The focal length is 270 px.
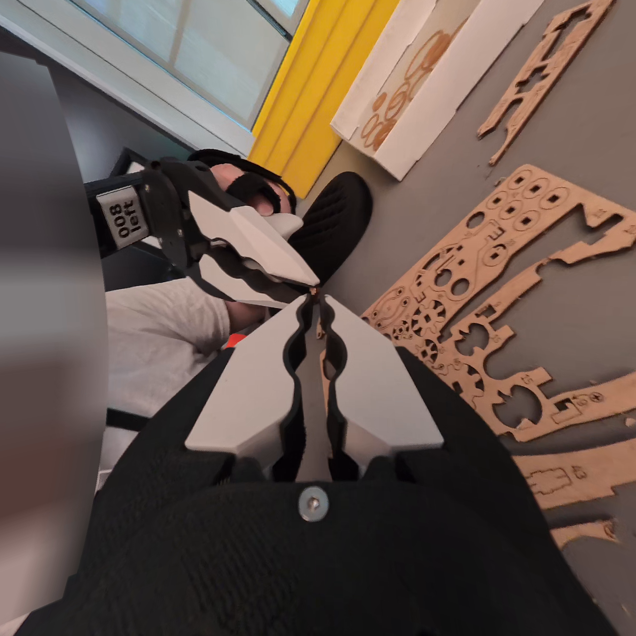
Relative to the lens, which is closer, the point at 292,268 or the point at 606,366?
the point at 606,366

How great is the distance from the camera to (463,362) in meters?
0.125

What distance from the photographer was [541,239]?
11.9cm

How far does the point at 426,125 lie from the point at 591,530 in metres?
0.239

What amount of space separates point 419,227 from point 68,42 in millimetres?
3068

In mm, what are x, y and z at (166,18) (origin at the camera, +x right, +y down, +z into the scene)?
(-1078, -2136, 1903)

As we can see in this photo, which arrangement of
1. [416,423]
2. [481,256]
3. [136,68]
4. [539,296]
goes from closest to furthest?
[416,423], [539,296], [481,256], [136,68]

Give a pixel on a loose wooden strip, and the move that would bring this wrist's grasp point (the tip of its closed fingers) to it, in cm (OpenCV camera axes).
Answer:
(537,79), offset (12.5, -12.1, -0.3)

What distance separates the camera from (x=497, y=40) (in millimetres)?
173

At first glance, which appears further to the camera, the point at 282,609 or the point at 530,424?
the point at 530,424

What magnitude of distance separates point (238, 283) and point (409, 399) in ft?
0.449

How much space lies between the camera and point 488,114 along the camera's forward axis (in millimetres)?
170

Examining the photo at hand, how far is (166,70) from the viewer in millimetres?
2080

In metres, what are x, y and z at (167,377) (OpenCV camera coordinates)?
(-0.180, 0.071, 0.317)

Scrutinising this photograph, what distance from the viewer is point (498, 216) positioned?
0.451ft

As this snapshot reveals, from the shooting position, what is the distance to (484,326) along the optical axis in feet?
0.402

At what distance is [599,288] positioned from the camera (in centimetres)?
9.7

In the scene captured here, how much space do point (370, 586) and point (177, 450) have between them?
48 mm
